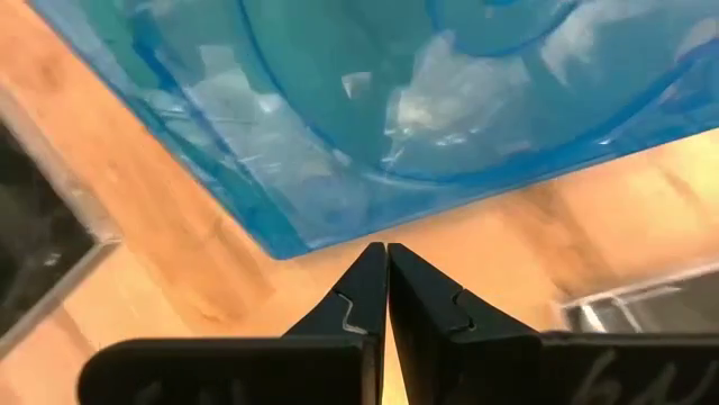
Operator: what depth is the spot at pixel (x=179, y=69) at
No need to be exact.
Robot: ~16 centimetres.
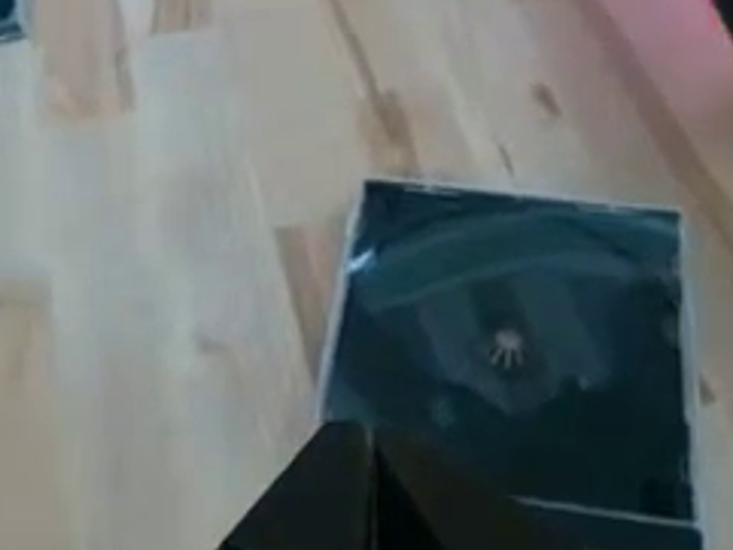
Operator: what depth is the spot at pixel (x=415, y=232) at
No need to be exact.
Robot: ~38 centimetres.
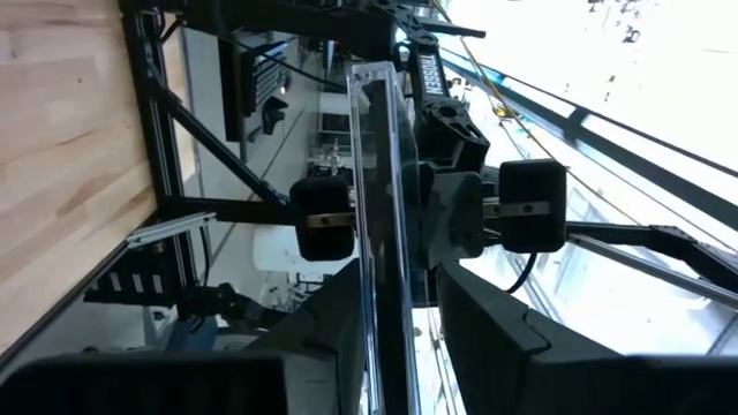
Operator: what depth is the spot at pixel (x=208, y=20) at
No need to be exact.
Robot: ~57 centimetres.
